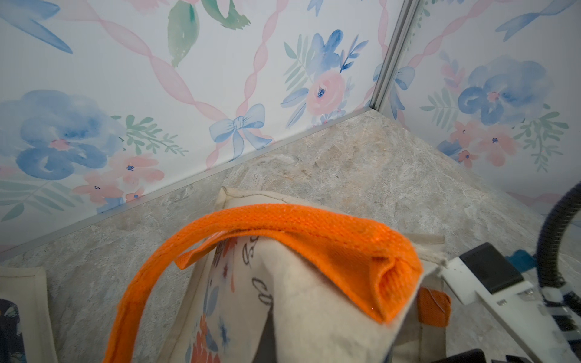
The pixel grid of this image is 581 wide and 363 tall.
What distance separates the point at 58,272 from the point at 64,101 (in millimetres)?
257

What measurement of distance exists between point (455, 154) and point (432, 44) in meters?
0.289

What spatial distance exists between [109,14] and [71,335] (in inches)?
16.42

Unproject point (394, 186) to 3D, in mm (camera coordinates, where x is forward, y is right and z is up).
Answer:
(471, 251, -3)

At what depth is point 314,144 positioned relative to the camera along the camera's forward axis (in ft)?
1.818

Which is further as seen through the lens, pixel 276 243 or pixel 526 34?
pixel 526 34

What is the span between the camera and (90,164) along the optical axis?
361 mm

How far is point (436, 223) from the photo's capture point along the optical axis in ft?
1.365

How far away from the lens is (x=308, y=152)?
1.746ft

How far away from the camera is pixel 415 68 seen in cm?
58.7

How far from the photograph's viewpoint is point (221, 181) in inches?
18.11

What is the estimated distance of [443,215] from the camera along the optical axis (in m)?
0.428

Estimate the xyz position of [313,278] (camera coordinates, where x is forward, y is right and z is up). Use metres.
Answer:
(0.073, 0.010, -0.031)

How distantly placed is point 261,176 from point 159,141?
0.215 metres

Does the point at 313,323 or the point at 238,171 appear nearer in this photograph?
the point at 313,323

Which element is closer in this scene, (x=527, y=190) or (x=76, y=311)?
(x=76, y=311)

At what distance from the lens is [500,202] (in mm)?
453

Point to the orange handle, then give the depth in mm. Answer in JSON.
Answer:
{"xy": [283, 226], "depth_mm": 86}
